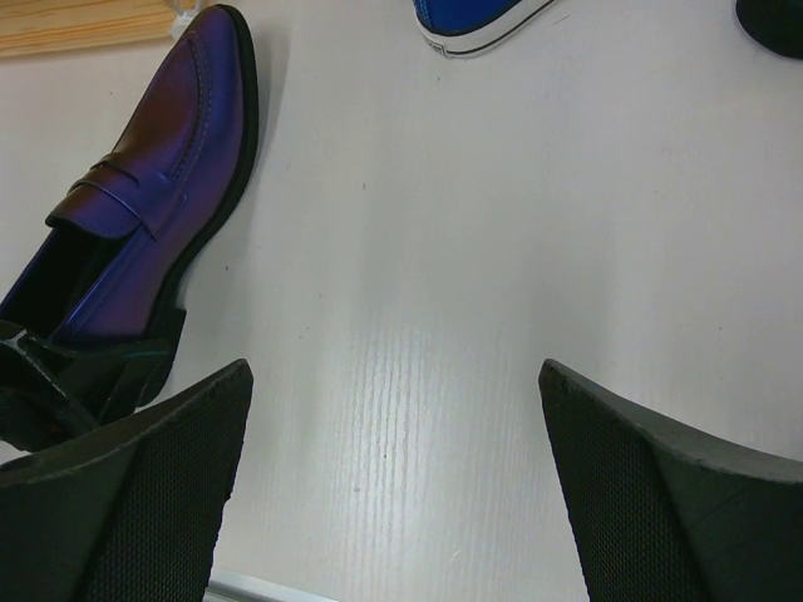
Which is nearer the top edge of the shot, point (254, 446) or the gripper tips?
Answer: the gripper tips
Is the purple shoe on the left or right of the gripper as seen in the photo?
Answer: left
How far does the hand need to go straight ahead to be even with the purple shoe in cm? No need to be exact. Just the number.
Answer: 16
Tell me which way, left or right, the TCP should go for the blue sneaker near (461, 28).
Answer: right
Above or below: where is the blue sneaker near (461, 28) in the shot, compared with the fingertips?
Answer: above
